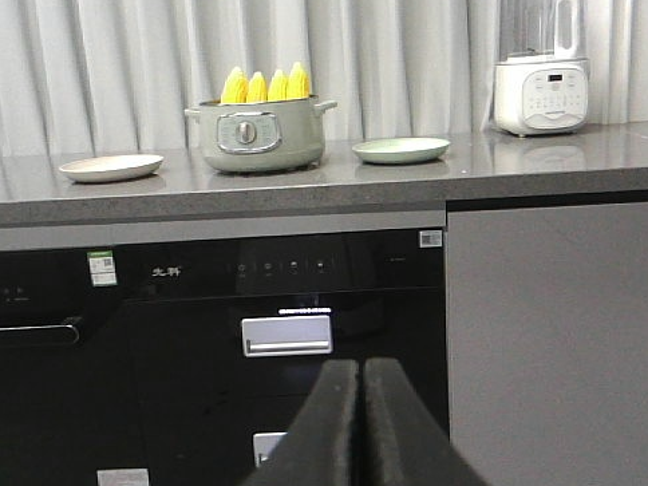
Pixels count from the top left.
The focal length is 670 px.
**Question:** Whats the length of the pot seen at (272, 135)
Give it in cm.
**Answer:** 23.2 cm

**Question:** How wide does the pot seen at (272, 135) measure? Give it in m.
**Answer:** 0.122 m

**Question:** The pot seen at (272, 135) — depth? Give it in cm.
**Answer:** 122.4 cm

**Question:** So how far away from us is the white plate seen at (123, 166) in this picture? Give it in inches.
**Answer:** 54.8 in

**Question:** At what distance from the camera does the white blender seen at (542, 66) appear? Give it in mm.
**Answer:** 1491 mm

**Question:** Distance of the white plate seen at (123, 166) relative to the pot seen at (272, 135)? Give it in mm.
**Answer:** 372 mm

